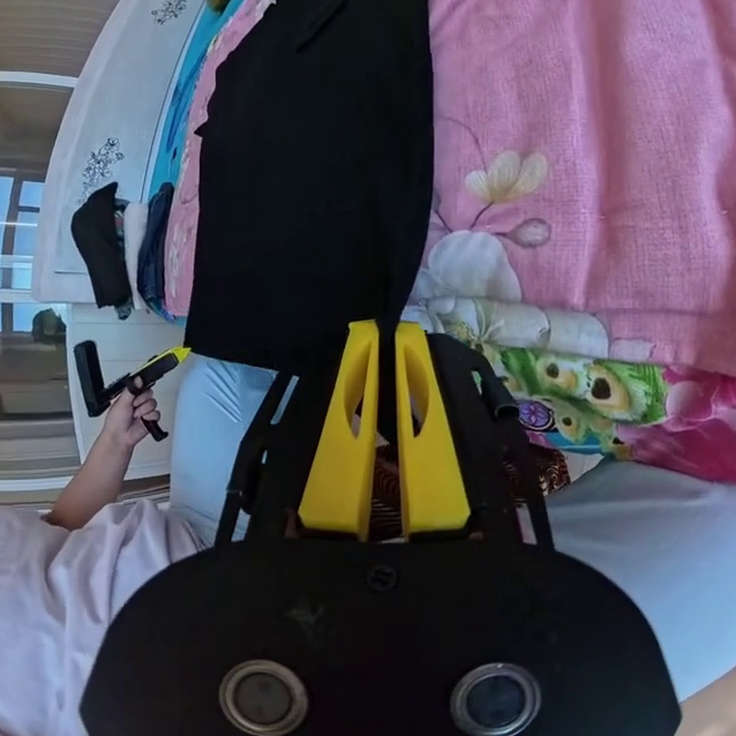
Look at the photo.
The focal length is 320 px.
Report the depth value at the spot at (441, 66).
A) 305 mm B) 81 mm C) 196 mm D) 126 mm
D
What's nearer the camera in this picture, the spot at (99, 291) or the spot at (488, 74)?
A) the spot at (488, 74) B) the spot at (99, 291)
A
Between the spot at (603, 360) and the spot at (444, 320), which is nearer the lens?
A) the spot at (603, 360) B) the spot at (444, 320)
A
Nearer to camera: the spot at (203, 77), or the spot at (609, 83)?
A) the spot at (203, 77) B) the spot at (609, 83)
B
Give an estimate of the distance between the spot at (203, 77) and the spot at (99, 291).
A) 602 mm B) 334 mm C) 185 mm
A
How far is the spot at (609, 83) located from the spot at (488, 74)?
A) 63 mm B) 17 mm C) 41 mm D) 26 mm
A
